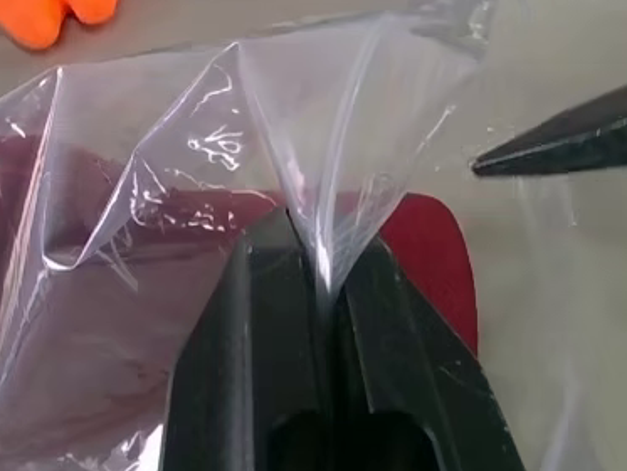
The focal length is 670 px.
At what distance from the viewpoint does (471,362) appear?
0.07m

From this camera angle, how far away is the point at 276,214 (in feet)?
0.27

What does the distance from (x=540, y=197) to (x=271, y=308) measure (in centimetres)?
18.8

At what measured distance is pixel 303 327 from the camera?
0.218 ft

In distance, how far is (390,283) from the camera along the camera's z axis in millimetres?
73

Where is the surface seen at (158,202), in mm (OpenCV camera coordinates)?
(-25, -5, 104)

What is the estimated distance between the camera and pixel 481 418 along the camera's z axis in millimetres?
66

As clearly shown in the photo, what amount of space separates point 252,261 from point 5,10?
350mm

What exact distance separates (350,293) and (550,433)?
143 millimetres

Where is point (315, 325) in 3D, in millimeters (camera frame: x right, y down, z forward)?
(0, 9, 70)

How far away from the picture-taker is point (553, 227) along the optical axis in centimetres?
22.9

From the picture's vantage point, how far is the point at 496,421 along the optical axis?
0.216ft

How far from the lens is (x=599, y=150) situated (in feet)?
0.49

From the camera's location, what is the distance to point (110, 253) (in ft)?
0.34

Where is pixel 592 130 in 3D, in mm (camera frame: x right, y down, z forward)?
(60, -23, 148)
